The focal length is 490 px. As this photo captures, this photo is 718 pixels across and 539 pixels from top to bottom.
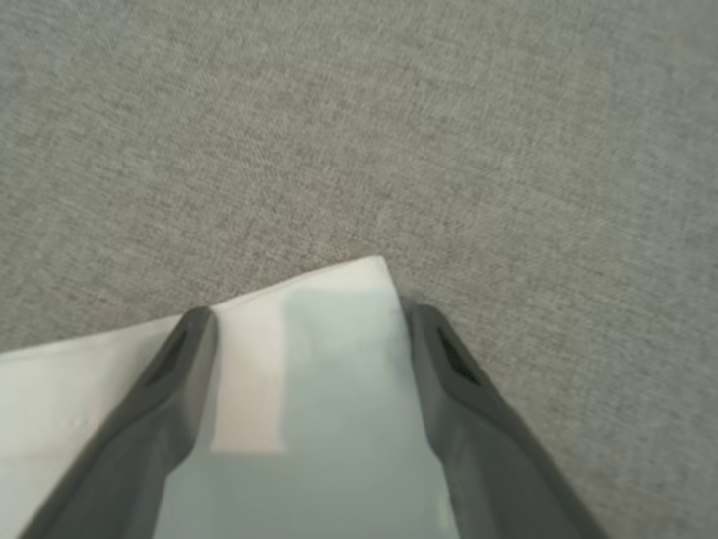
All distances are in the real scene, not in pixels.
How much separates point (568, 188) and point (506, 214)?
0.016 meters

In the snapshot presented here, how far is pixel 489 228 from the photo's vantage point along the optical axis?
11.0cm

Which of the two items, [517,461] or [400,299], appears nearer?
[517,461]

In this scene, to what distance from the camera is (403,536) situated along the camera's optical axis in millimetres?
93

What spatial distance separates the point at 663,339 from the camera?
108mm

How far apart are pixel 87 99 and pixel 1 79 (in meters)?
0.022

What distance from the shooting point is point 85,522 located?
57mm

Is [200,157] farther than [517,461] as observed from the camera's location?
Yes

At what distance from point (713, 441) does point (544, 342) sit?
3.9 centimetres

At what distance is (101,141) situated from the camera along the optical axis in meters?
0.103

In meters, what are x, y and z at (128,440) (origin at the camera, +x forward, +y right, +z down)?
(0.067, -0.034, 0.025)

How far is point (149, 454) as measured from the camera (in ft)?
0.223

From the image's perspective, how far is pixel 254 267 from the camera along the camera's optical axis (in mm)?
101

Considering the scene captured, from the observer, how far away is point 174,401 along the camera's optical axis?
7.6 centimetres

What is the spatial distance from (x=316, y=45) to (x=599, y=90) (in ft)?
0.221

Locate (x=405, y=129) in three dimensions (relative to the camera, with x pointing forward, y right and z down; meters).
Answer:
(0.113, 0.010, -0.031)

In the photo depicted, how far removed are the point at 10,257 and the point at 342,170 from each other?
75 millimetres

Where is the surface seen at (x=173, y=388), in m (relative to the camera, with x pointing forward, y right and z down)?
(0.077, -0.031, 0.020)

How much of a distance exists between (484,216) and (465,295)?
18 millimetres

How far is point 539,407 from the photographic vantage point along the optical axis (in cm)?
10.2
